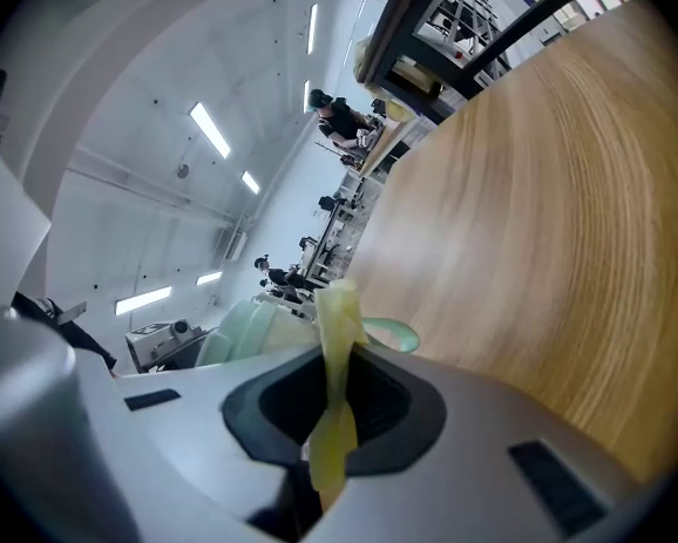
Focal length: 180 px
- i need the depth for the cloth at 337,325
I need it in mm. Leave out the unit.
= 95
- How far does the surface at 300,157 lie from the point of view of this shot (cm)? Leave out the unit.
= 464.6
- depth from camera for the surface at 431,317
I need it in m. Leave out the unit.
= 0.189
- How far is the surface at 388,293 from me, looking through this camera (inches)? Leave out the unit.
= 11.6
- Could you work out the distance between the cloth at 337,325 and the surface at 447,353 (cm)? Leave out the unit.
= 12.8
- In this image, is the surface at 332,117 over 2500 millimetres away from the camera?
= Nope
